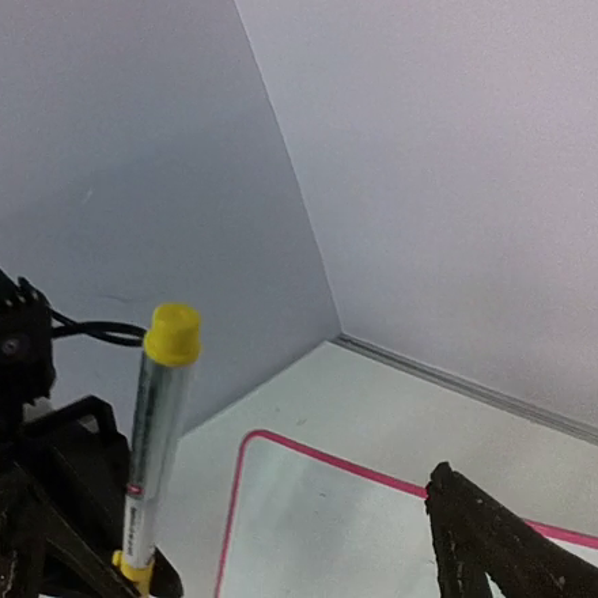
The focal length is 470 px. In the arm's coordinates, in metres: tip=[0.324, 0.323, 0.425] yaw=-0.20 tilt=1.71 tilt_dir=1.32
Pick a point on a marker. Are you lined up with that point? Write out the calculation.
Marker: pixel (170, 349)
Spot straight below the gripper: (242, 506)
Error right in the picture ≈ 0.001 m
Error up in the picture ≈ -0.001 m
Picture right, in the arm's axes = (cos(yaw), sin(yaw)) = (cos(-0.20), sin(-0.20)) = (0.980, -0.199)
Picture up, in the arm's axes = (-sin(yaw), cos(yaw)) = (0.199, 0.980)
Move = error right × picture right + error up × picture up = 0.001 × (0.980, -0.199) + (-0.001) × (0.199, 0.980) = (0.001, -0.001) m
New position = tip + move = (0.324, 0.323) + (0.001, -0.001) = (0.325, 0.322) m
Distance to move = √(0.001² + (-0.001)²) = 0.001 m
Lined up (within 0.02 m)? 0.001 < 0.02, so yes
